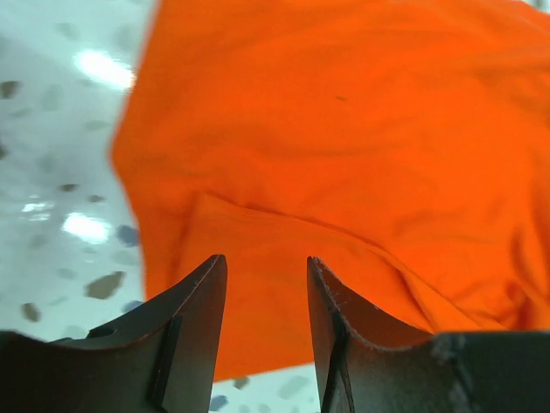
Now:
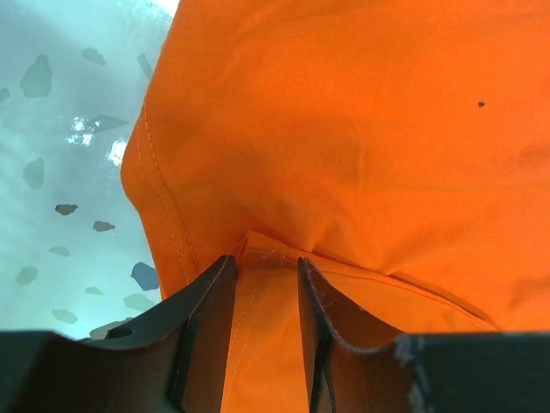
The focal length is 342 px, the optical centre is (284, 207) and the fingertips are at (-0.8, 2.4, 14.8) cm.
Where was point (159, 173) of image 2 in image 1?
[139, 150]
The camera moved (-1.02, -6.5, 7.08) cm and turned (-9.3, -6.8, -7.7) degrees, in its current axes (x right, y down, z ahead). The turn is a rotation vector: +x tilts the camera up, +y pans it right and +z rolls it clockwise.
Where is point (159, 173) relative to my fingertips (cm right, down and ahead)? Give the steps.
In image 1: (139, 150)
Lens distortion: small
Corrected for the turn = (139, 150) rotated by (9.3, 6.8, 7.7) degrees = (192, 78)
Parallax in y = 78 - 173 = -95 px
Pixels from centre = 78 - 207 = -129 px
Depth = (focal length * move down - pixels from centre * move ahead) / parallax = (342 * (-6.5) - (-129) * 7.08) / (-95) = (-2223 - (-913.32)) / (-95) = -1309.68 / (-95) = 13.8 cm
Right of the camera = (x - centre x) * depth / focal length = (159 - 284) * 13.8 / 342 = -5.0 cm
Down from the camera = (y - centre y) * depth / focal length = (173 - 207) * 13.8 / 342 = -1.4 cm
From the fingertips = (right, down, depth) - fingertips = (-5.0, -1.4, 13.8) - (-0.8, 2.4, 14.8) = (-4.2, -3.8, -1.0) cm
Would closing now pinch that exact spot? no
